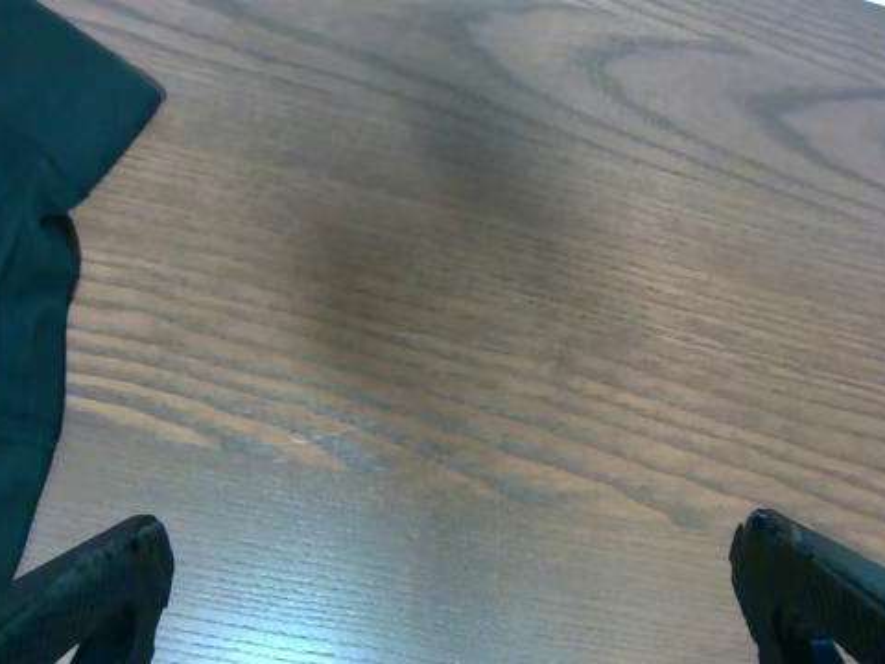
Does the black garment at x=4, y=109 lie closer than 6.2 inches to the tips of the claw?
no
